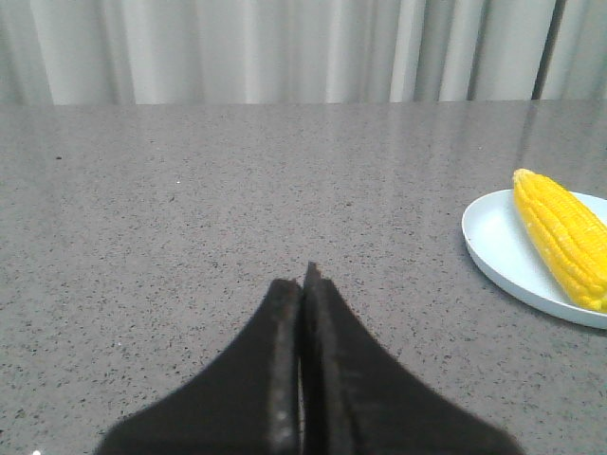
(1) distance camera the corn at pixel (562, 238)
(in cm) Answer in JSON.
Solution: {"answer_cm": 35.6}
(2) How far does the corn at pixel (562, 238) sit from the point at (204, 399), in cm? Answer in JSON.
Solution: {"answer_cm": 35.8}
(3) Give the depth of the point at (204, 399) relative to the camera. (in cm) Answer in JSON.
Solution: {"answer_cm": 6.6}
(4) I'd like to know the distance between the point at (509, 23) and the point at (177, 237). (in cm) Answer in JSON.
Solution: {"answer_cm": 63.6}
(5) Depth of the point at (509, 23) from the viewer, in cm? Answer in JSON.
Solution: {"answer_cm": 74.6}
(6) I want to know how far the point at (19, 54) is from the point at (224, 270). (in cm) Answer in JSON.
Solution: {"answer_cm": 57.4}
(7) How far does the camera sit from the point at (224, 270), in cm? Answer in JSON.
Solution: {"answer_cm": 37.6}
(8) I'd like to know how much farther the point at (321, 178) is than the point at (177, 237) from where the camera is. (in cm) Answer in JSON.
Solution: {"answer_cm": 10.4}
